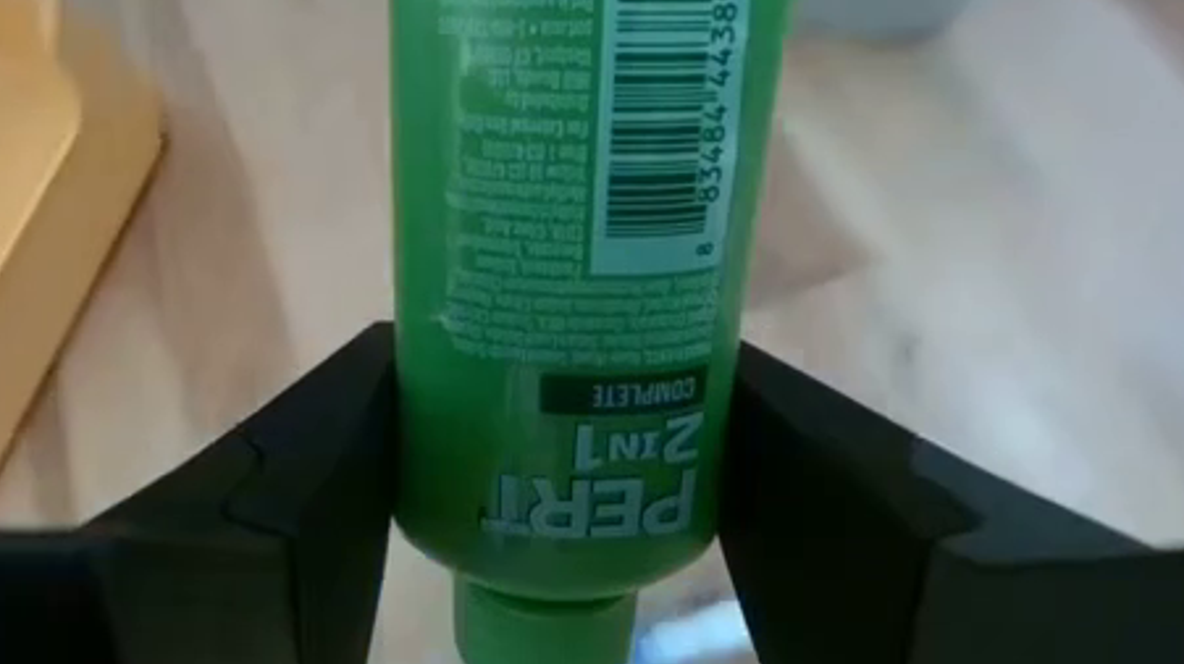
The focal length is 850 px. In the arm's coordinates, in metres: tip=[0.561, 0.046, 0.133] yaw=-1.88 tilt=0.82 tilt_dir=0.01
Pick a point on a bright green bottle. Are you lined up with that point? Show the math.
Bright green bottle: pixel (586, 82)
Spot straight below the gripper: (551, 362)
Gap right in the image ≈ 0.013 m
Gap up in the image ≈ 0.014 m
Image right, in the arm's axes = (cos(yaw), sin(yaw)) = (cos(-1.88), sin(-1.88)) = (-0.304, -0.953)
Image up, in the arm's axes = (-sin(yaw), cos(yaw)) = (0.953, -0.304)
Move = gap right × image right + gap up × image up = 0.013 × (-0.304, -0.953) + 0.014 × (0.953, -0.304) = (0.009, -0.017) m
Target = tip + move = (0.561, 0.046) + (0.009, -0.017) = (0.570, 0.029) m
Distance to move = √(0.009² + (-0.017)²) = 0.019 m
Lined up (within 0.02 m)? 0.019 < 0.02, so yes
